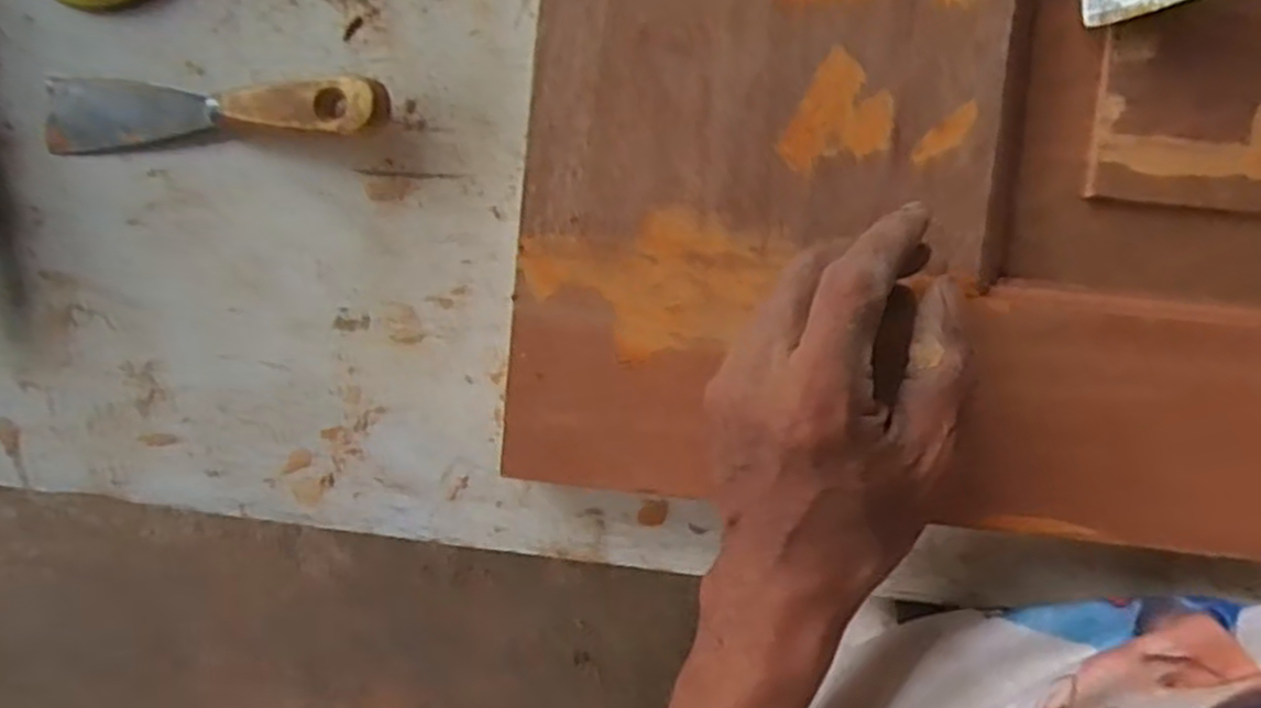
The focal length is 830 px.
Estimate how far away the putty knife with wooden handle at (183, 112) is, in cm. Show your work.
Edges: (47, 114), (386, 114)
Actual size ≈ 15.2 cm
Size in pixels = 386 - 47 = 339 px
Depth = focal length * actual size / size in pixels = 830 * 15.2 / 339 = 37.2 cm
